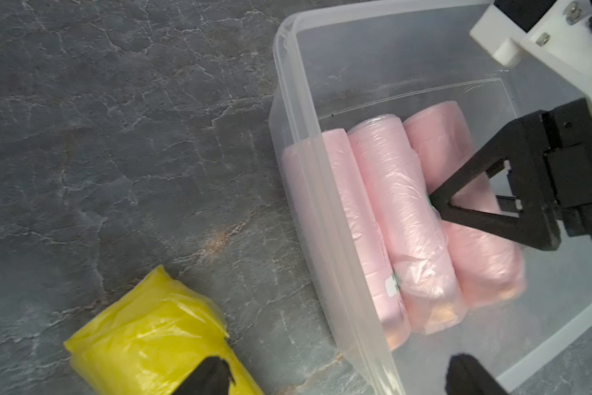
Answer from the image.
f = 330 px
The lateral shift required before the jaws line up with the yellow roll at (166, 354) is 7.6 cm to the left.
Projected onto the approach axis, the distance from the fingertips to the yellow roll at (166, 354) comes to 3.8 cm.
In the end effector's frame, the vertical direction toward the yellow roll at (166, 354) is down.
